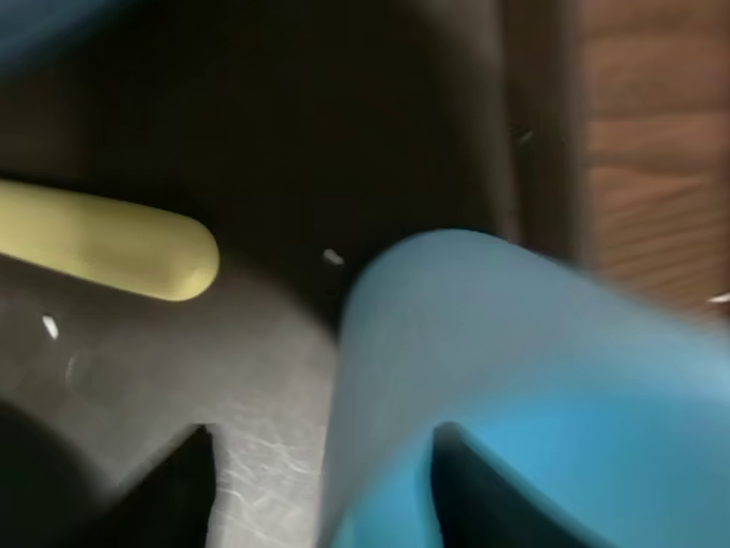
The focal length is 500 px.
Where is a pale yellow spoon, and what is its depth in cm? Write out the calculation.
Position in the image: (136, 248)
Endpoints: (10, 255), (28, 184)
Apparent size = √((28 − 10)² + (255 − 184)²) = 73 px
Physical size ≈ 1.8 cm
Depth = focal length × physical size ÷ apparent size = 500 × 1.8 ÷ 73 = 12.3 cm
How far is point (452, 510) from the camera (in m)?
0.067
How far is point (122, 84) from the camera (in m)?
0.123
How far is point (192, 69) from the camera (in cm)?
12.6
